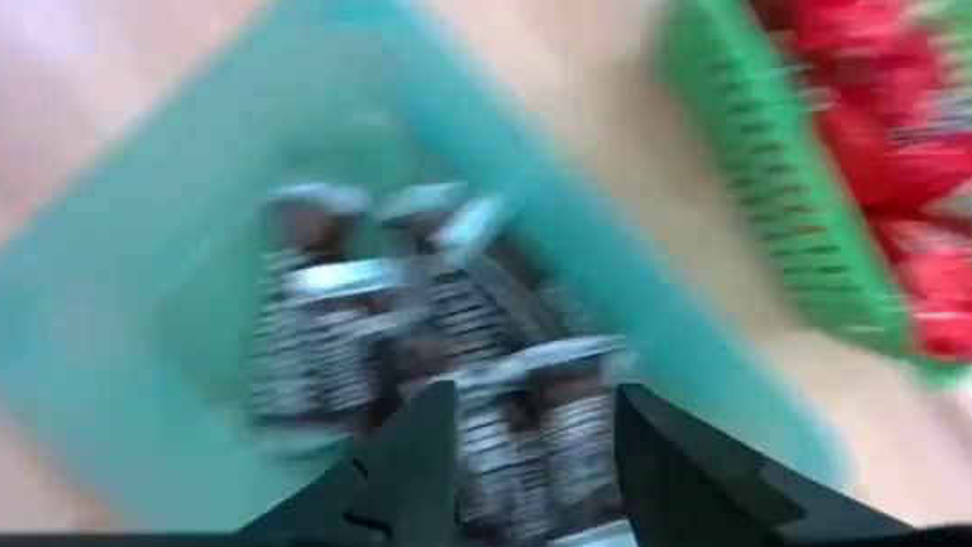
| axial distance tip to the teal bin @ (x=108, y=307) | 82 millimetres. |
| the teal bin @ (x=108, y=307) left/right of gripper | Left. |
